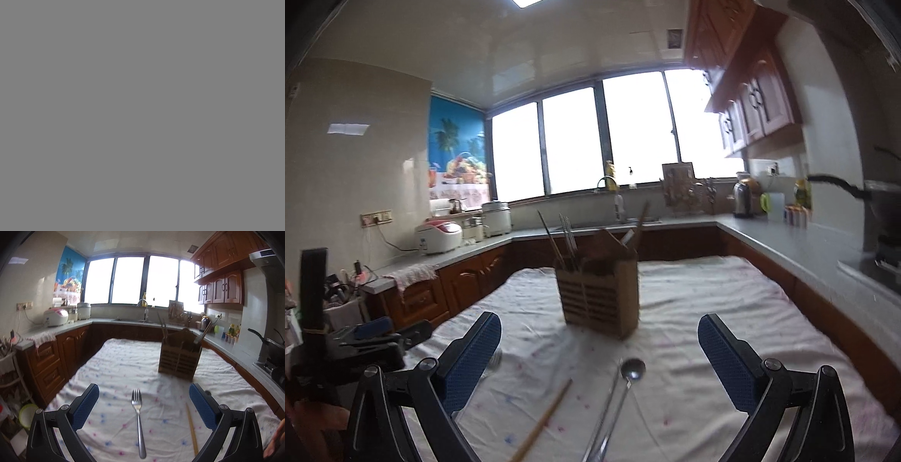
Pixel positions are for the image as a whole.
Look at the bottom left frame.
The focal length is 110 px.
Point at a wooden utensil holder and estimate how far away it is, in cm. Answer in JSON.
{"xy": [180, 355], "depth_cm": 37.6}
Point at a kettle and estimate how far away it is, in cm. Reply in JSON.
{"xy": [205, 322], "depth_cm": 138.0}
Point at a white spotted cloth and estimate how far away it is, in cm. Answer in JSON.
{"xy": [125, 366], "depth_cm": 45.0}
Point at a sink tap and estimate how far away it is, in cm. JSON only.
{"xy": [146, 310], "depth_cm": 172.9}
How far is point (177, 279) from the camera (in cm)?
175.3
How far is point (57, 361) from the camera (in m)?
0.805
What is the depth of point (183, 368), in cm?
38.5
